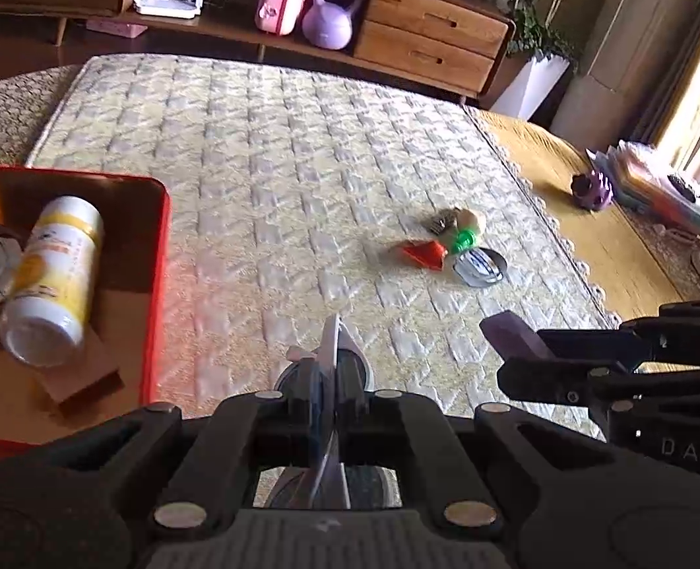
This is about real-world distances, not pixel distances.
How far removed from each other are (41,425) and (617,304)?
49.7cm

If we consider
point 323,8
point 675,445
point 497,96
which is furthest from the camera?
point 497,96

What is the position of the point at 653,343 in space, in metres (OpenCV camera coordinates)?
(0.143, 0.030, 0.201)

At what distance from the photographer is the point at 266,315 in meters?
0.321

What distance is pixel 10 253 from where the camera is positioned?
248 mm

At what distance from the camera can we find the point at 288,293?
13.37 inches

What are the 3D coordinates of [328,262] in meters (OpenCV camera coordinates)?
(-0.016, -0.017, 0.374)

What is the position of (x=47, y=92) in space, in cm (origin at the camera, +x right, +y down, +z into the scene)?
(-32.7, -20.4, 43.5)

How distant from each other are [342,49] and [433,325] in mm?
1500

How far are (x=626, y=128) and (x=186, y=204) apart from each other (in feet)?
6.173

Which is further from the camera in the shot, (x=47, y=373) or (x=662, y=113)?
(x=662, y=113)

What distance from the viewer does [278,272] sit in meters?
0.350

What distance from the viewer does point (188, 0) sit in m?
1.530

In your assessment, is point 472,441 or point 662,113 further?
point 662,113

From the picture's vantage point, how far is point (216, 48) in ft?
5.606

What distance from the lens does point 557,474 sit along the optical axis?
2.66 inches

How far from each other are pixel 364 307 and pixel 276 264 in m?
0.071

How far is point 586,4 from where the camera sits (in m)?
1.566

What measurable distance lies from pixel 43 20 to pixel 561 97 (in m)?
2.182

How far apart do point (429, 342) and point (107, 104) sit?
37.7 cm

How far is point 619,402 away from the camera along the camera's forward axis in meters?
0.143

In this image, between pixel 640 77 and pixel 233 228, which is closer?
pixel 233 228

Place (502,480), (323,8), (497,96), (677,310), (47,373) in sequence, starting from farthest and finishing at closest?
(497,96), (323,8), (47,373), (677,310), (502,480)
